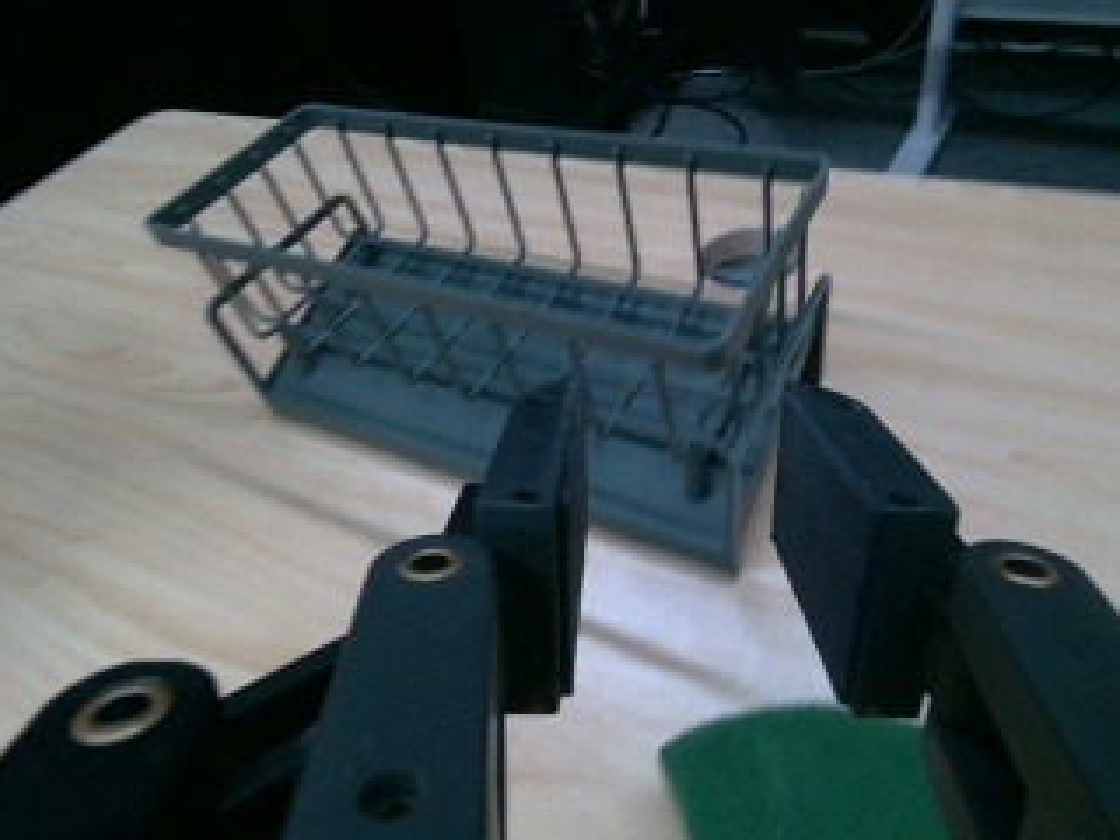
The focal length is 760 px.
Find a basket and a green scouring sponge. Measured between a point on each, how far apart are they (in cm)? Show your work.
Basket: at (456, 260), depth ≈ 33.4 cm
Green scouring sponge: at (796, 771), depth ≈ 18.7 cm
Difference across the image ≈ 19.5 cm
Depth difference = 33.4 - 18.7 = 14.7 cm
Straight-line distance = √(difference across the image² + depth difference²) = √(19.5² + 14.7²) = 24.4 cm
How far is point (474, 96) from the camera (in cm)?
170.2
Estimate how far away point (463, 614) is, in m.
0.07
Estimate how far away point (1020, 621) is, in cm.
6.4
